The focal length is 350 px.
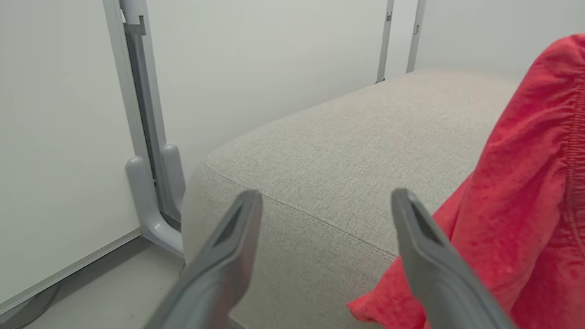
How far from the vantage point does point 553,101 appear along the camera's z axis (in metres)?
0.164

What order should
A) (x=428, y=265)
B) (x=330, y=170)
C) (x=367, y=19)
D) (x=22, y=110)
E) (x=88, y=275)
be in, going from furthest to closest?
1. (x=367, y=19)
2. (x=88, y=275)
3. (x=22, y=110)
4. (x=330, y=170)
5. (x=428, y=265)

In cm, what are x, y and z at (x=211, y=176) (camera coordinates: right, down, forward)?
(-11.0, 1.8, 48.7)

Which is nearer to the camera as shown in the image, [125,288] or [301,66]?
[125,288]

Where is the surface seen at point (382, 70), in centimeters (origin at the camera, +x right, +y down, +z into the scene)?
(40.3, -41.6, 148.8)

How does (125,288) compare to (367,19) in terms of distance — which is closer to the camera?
(125,288)

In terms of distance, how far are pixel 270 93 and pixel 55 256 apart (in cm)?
61.3

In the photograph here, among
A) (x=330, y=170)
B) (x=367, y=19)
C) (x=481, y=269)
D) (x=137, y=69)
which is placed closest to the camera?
(x=481, y=269)

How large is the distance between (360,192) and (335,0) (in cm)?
87.7

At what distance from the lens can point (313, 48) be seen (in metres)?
1.064

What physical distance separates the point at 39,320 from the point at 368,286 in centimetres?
65.7

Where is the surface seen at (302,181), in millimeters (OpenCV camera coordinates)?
(14, 21, 420)

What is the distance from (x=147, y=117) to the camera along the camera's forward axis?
0.727 meters

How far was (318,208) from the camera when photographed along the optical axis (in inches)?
15.08

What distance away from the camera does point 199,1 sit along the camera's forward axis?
2.376 feet

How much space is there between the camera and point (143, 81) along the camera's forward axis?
69.4cm

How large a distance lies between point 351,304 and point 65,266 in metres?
0.597

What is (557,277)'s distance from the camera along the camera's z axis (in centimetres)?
17.7

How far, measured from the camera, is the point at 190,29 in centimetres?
73.0

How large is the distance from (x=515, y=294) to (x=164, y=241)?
709 millimetres

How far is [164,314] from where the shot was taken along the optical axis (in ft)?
0.224

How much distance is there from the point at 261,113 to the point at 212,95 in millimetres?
182

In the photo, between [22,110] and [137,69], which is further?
[137,69]
